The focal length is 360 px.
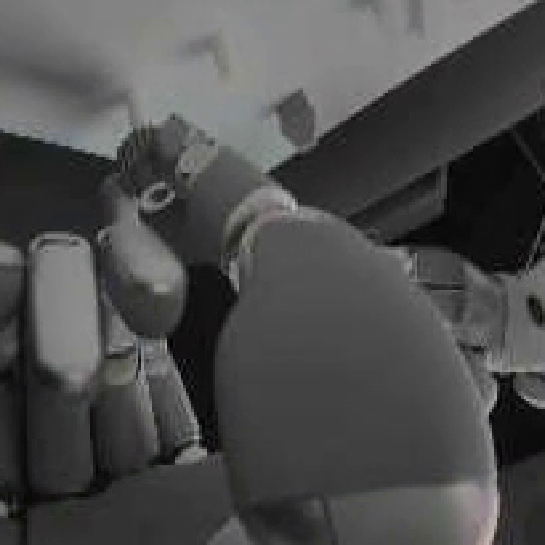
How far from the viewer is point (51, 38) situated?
9.2cm

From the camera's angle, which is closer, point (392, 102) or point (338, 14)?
point (338, 14)

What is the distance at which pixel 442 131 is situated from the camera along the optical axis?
43.2 cm

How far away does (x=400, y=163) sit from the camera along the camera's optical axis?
490 mm

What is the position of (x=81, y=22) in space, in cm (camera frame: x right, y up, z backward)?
(-6.0, 6.5, -9.3)

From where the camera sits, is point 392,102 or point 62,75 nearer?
point 62,75

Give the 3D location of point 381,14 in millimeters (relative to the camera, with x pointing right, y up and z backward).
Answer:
(58, 102, -161)

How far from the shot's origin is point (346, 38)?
169mm

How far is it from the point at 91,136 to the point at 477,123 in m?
0.514

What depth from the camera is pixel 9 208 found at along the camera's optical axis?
0.568 ft

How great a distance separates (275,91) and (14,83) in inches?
5.21

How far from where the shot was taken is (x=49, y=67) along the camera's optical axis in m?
0.101

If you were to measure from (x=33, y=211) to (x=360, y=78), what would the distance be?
21.8 cm

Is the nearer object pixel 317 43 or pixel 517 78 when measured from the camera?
pixel 317 43

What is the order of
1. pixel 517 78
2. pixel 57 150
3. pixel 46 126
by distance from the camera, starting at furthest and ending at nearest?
pixel 517 78 > pixel 57 150 > pixel 46 126

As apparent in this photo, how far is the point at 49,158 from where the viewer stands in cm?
15.5

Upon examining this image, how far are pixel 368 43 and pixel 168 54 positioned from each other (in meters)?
0.114

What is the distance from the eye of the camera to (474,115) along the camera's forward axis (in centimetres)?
42.6

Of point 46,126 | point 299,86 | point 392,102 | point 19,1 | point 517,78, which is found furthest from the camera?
point 517,78

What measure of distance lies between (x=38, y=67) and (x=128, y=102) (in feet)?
0.148

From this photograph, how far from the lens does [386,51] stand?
19.6 cm

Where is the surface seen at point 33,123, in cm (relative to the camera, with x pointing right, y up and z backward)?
(-9.6, 4.9, -11.9)

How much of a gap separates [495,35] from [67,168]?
32.9 centimetres
